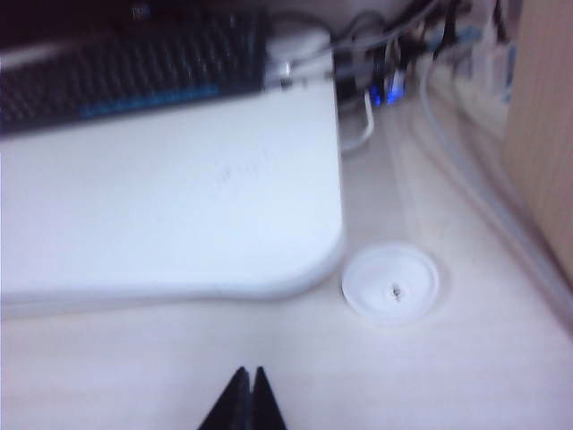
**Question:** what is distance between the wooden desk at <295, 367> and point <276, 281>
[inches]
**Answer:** 2.5 in or so.

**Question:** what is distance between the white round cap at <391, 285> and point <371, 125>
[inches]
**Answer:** 7.5 in or so.

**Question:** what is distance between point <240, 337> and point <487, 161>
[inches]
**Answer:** 10.8 in or so.

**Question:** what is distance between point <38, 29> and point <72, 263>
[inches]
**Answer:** 15.4 in or so.

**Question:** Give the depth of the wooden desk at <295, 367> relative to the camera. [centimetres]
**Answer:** About 27.4 cm from the camera.

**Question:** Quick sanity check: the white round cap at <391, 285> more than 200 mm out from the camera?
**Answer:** yes

